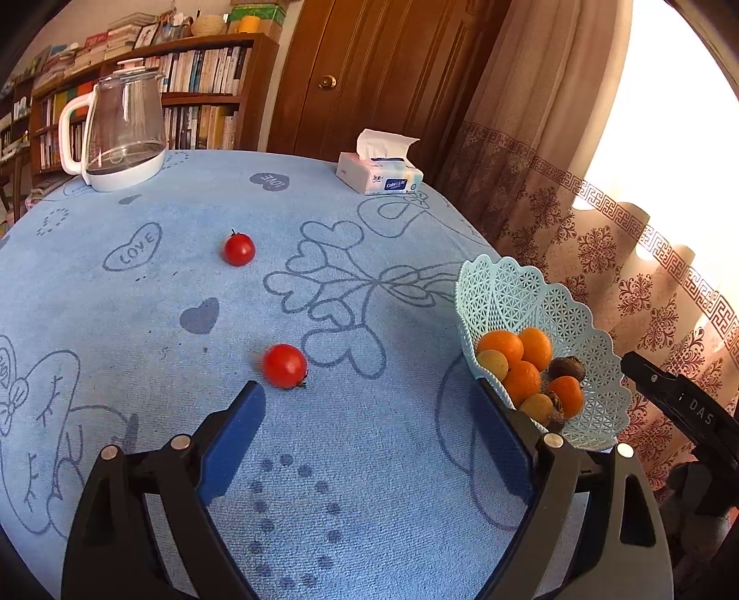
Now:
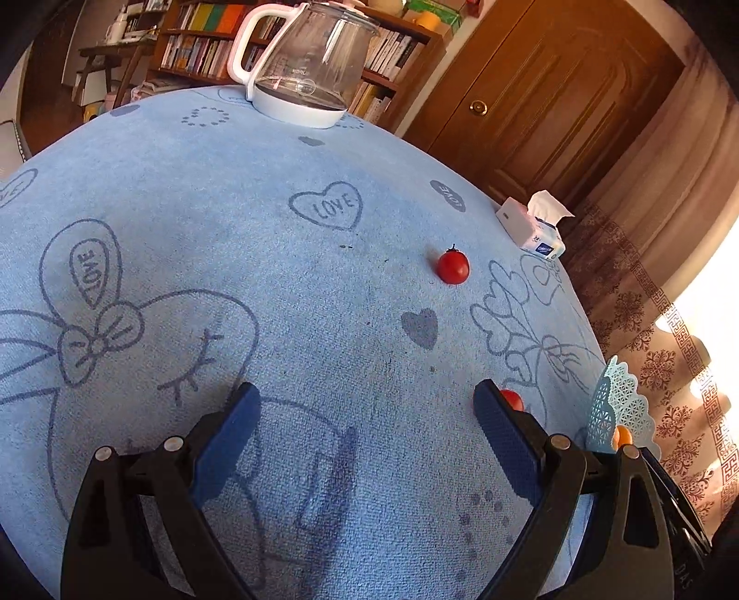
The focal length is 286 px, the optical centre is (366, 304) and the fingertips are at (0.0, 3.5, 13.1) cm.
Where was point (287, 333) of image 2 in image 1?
[95, 360]
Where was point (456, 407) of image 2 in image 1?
[232, 377]
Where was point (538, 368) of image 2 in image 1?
[368, 306]
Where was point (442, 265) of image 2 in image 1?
[227, 253]
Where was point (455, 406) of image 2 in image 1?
[231, 377]
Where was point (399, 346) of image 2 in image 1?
[174, 341]
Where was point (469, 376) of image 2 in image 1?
[252, 344]
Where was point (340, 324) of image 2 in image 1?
[128, 341]
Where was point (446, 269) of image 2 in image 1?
[232, 254]
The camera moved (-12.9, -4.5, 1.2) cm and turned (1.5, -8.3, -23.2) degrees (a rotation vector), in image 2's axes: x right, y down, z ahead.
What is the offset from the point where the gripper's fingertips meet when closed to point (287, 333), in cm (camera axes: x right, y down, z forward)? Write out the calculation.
Same point in image 1: (95, 360)
Lens distortion: too large to triangulate
Depth by eye ≈ 14.1 cm
Right of the camera = (x - centre x) * depth / focal length = (287 - 366) * 14.1 / 286 = -3.9 cm
Down from the camera = (y - centre y) * depth / focal length = (333 - 304) * 14.1 / 286 = 1.4 cm
Offset = (right, down, depth) - fingertips = (-3.9, 1.4, 14.1) - (0.0, 3.5, 13.1) = (-3.9, -2.1, 1.0) cm
Between the fingers? no
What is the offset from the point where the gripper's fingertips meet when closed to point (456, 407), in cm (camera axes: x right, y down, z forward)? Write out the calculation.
Same point in image 1: (232, 377)
Lens distortion: too large to triangulate
Depth by eye ≈ 16.2 cm
Right of the camera ≈ 5.6 cm
Down from the camera ≈ 6.4 cm
Offset = (right, down, depth) - fingertips = (5.6, 6.4, 16.2) - (0.0, 3.5, 13.1) = (5.6, 2.9, 3.1) cm
Between the fingers? no
